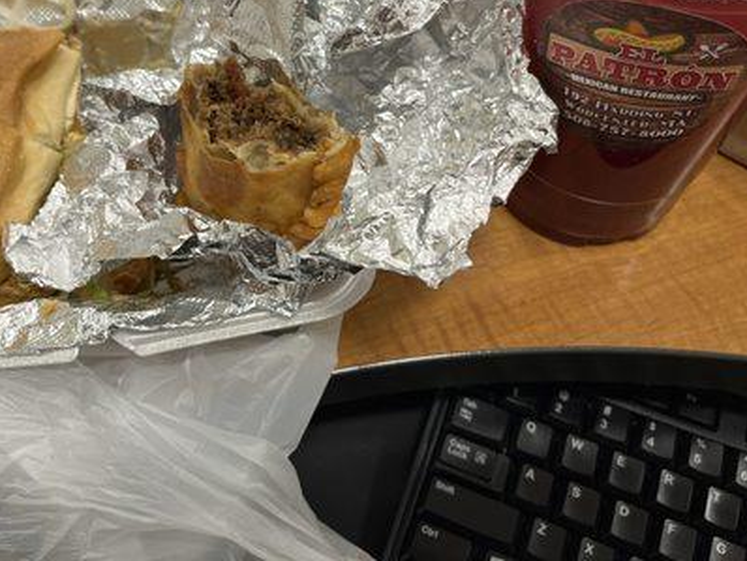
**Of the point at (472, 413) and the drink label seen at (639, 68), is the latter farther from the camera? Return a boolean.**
False

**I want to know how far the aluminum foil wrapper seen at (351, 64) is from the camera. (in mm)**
That's 558 mm.

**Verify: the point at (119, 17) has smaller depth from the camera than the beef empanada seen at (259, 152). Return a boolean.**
False

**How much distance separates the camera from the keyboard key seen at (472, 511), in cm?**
50 cm.

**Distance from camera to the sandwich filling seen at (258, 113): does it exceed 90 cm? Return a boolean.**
False

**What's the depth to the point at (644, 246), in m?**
I'd estimate 0.54 m.

